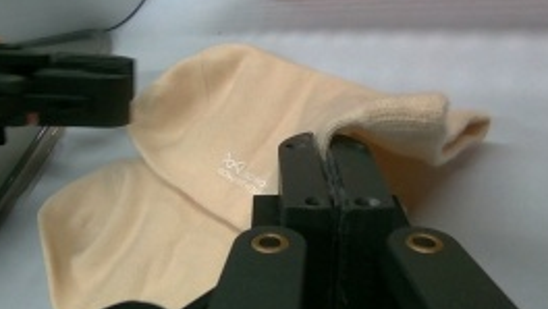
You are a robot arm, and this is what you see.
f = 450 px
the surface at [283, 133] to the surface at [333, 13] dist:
8 cm
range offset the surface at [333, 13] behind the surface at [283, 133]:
4 cm
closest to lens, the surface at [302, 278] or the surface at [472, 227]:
the surface at [302, 278]
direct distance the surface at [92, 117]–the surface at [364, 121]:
15 cm
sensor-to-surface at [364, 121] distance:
12 cm
